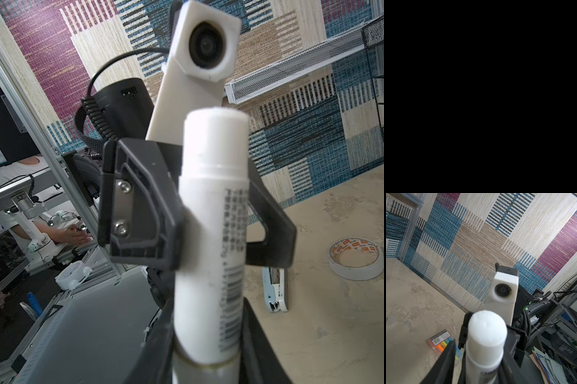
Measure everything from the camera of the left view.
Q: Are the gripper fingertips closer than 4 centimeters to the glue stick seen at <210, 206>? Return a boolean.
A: false
